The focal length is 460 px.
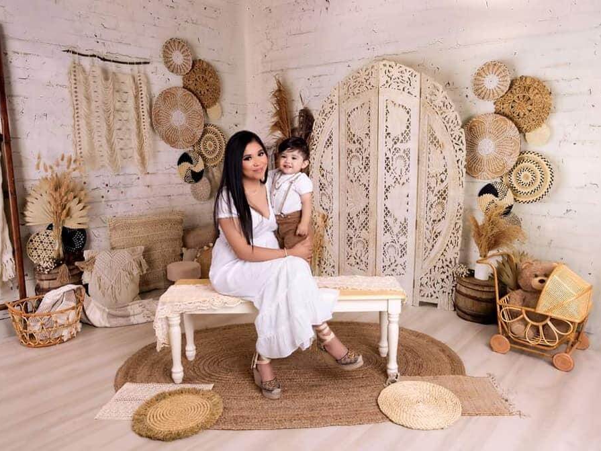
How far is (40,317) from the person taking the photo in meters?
3.37

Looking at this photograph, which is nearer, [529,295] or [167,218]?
[529,295]

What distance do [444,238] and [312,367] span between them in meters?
1.66

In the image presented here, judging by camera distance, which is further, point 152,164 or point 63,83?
point 152,164

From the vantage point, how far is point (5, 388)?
2795mm

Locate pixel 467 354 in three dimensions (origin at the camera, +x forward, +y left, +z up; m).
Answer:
(3.11, -1.14, -0.88)

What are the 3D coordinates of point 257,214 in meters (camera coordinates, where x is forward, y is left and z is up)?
(2.74, 0.25, 0.07)

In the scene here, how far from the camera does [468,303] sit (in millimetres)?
3669

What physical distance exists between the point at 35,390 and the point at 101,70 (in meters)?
2.77

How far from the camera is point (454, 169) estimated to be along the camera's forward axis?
12.4 feet

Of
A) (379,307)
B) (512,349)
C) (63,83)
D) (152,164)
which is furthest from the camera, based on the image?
(152,164)

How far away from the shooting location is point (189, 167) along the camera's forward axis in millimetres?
4890

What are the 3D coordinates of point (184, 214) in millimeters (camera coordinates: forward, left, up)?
(4914, 1235, 114)

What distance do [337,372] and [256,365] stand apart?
0.52 m

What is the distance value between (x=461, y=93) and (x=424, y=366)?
2279 millimetres

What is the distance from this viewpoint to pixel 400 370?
9.55 feet

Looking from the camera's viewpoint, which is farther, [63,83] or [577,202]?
[63,83]

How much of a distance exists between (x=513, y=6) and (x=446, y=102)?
83 centimetres

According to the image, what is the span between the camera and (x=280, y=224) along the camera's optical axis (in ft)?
9.39

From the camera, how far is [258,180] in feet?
9.12

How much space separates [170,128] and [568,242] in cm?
371

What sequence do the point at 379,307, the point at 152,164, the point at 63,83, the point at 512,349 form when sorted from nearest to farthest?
1. the point at 379,307
2. the point at 512,349
3. the point at 63,83
4. the point at 152,164

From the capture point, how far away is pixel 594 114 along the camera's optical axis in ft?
10.4
